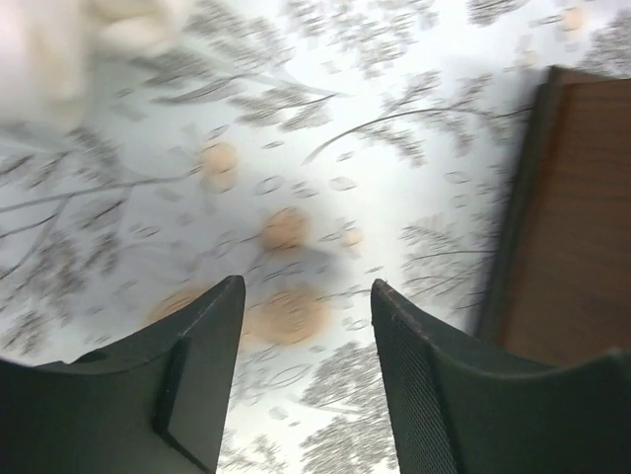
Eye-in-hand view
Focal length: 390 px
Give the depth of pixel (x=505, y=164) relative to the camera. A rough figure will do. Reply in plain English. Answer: 180 mm, roughly.
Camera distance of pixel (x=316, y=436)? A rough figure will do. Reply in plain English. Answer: About 195 mm from the camera.
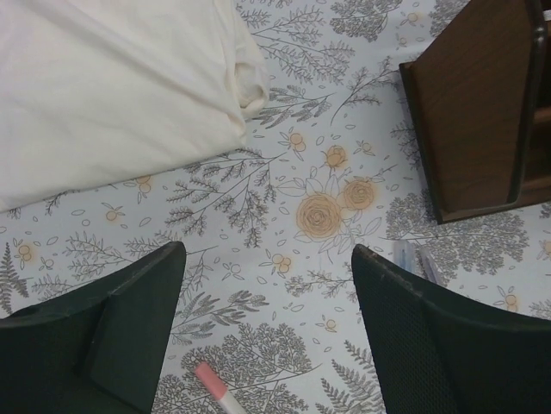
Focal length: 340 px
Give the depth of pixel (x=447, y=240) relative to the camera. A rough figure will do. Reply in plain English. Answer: 299 mm, roughly.
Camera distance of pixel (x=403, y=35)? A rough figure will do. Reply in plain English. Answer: About 314 mm from the camera.
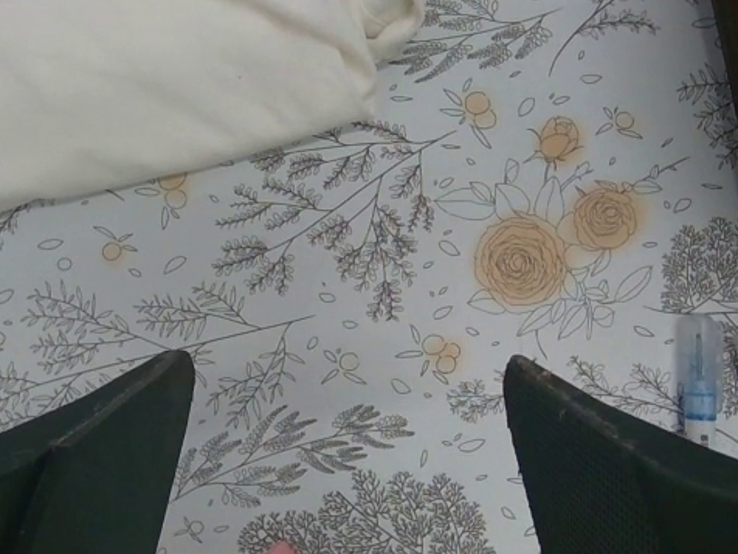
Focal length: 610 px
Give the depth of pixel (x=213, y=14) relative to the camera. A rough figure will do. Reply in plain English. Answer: 253 mm, roughly.
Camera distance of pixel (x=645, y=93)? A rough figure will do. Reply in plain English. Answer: About 268 mm from the camera.
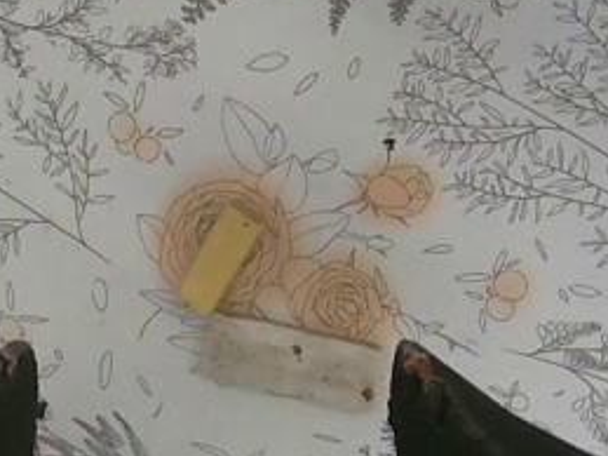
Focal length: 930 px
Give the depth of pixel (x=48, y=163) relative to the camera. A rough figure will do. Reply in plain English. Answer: 290 mm, roughly.
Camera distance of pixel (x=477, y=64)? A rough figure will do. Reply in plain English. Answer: About 281 mm from the camera.
